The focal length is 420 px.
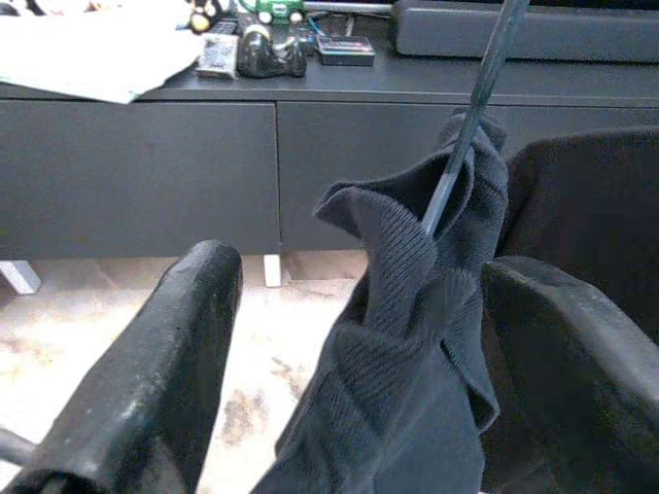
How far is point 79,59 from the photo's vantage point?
0.613 metres

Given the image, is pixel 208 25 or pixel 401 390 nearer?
pixel 401 390

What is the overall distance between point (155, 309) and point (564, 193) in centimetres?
29.5

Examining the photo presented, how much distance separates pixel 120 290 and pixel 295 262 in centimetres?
45.1

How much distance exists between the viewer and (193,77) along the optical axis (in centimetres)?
64.4

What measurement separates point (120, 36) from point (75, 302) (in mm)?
652

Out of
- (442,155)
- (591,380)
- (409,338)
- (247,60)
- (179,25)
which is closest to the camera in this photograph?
(591,380)

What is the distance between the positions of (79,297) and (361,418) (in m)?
1.146

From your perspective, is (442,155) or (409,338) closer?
(409,338)

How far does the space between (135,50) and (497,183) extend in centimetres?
69.5

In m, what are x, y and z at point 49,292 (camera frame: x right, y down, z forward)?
(-0.705, 0.116, 1.035)

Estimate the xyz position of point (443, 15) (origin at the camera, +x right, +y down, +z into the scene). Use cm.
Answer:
(20.2, -42.2, 75.9)

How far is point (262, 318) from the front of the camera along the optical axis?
1.018 metres

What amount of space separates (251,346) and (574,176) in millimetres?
809

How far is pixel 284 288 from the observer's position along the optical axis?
1093 millimetres

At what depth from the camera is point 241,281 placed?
0.100 metres

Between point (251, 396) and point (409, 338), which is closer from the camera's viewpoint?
point (409, 338)

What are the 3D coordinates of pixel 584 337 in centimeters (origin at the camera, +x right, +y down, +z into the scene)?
(3.9, 1.4, 6.5)

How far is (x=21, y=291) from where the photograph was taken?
1.013 metres

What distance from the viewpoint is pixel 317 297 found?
1076mm

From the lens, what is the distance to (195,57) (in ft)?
2.206

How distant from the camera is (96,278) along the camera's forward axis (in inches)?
42.46

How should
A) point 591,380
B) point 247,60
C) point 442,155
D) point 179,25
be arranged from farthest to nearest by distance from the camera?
point 179,25 → point 247,60 → point 442,155 → point 591,380
